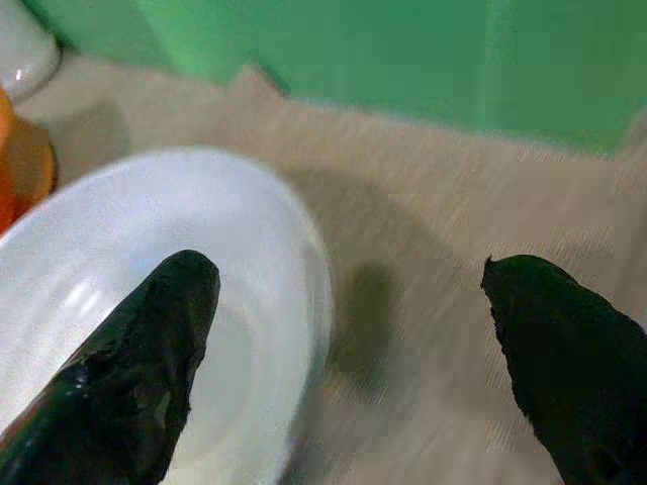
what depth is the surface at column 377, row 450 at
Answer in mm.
Close to 141mm.
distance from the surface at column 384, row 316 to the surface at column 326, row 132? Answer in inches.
Roughly 4.8in in a straight line.
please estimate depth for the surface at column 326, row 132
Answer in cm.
About 24.0cm.
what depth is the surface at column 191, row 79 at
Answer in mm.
The surface at column 191, row 79 sits about 311mm away.
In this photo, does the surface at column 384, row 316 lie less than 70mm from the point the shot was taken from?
no
